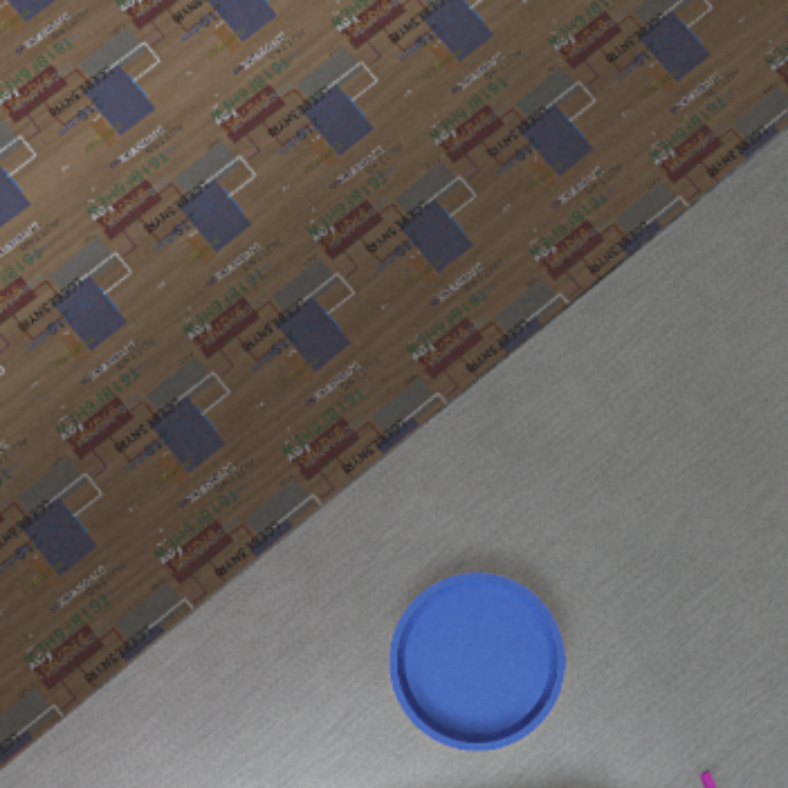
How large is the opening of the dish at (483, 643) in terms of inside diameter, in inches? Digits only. 2.9
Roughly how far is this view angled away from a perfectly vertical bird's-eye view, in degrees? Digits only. 11
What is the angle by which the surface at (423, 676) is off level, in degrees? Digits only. 0
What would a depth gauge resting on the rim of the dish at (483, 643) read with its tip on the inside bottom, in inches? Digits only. 0.4
